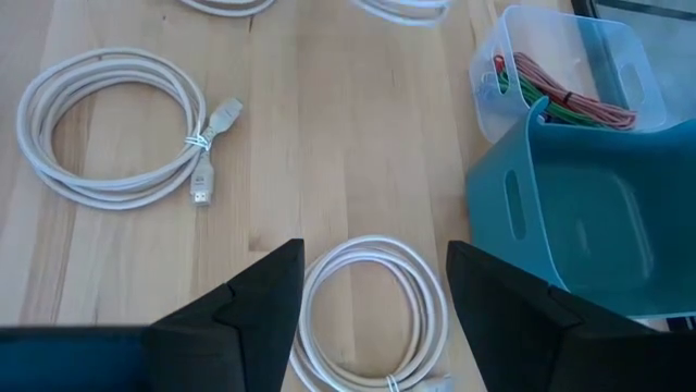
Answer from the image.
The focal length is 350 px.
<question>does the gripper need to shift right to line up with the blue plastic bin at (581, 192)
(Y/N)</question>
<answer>Y</answer>
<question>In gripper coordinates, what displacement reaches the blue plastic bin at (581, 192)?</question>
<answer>right by 27.3 cm / down by 9.1 cm / forward by 30.4 cm</answer>
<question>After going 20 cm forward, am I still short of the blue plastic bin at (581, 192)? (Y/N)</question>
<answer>Y</answer>
